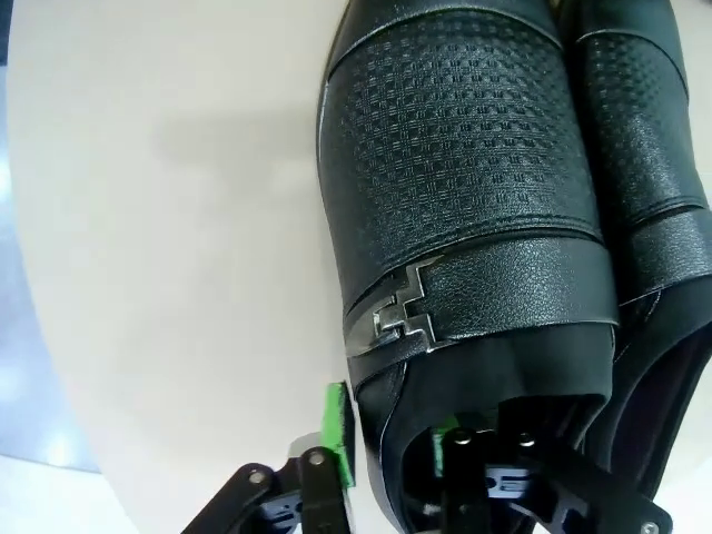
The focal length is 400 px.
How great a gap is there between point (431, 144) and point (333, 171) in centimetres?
3.8

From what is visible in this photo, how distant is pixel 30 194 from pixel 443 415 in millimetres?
195

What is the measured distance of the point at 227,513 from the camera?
0.082 m

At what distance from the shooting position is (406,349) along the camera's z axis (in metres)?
0.103

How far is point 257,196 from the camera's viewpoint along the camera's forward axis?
6.32 inches

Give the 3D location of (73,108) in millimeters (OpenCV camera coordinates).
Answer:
(-124, -72, 134)

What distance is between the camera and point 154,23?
0.423 feet

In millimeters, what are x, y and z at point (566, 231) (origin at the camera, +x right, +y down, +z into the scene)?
(55, -11, 98)

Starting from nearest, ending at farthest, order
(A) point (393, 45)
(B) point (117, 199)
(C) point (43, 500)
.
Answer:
1. (A) point (393, 45)
2. (B) point (117, 199)
3. (C) point (43, 500)

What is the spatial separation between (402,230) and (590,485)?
8.2 centimetres

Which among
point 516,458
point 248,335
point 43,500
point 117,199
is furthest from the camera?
point 43,500

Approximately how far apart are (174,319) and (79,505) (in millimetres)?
2160

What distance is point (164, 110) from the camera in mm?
143

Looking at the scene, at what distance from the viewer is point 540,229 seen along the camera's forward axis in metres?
0.096

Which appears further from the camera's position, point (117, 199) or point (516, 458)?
point (117, 199)

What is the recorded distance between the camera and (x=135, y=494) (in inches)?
8.16

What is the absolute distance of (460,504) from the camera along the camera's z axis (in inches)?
2.98

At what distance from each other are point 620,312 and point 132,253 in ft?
0.635

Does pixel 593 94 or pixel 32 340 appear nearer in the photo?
pixel 593 94

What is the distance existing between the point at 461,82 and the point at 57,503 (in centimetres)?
242.9

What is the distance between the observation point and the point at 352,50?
0.121 meters

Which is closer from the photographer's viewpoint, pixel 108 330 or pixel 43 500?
pixel 108 330

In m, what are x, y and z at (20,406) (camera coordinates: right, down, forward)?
(-1.435, 0.559, 1.208)
